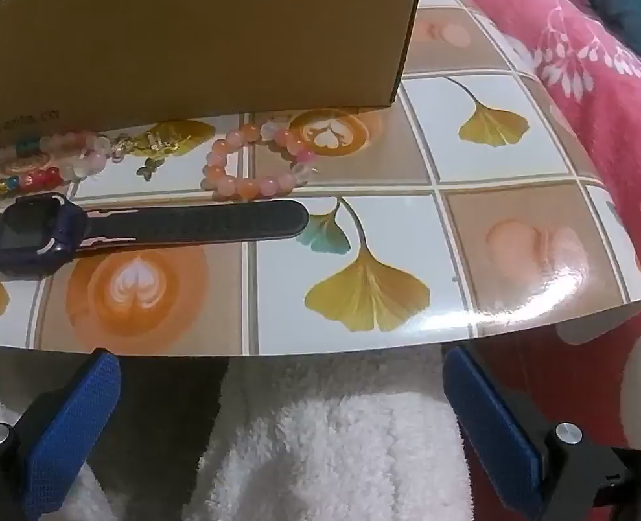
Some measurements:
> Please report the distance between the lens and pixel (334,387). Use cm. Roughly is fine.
20 centimeters
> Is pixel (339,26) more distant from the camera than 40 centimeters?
no
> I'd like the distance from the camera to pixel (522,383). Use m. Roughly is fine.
0.35 meters
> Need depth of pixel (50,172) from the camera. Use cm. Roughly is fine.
18 centimeters
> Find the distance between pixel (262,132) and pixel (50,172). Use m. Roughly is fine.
0.13 meters
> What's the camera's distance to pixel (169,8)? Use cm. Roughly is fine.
15 centimeters
